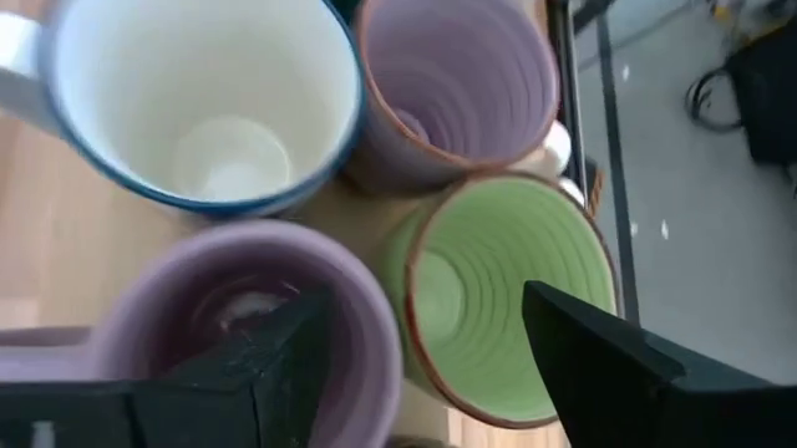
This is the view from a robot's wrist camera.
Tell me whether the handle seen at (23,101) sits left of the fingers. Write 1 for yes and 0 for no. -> 1
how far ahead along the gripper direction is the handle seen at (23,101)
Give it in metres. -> 0.03m.
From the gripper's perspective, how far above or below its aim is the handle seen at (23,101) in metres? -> Up: 0.05m.
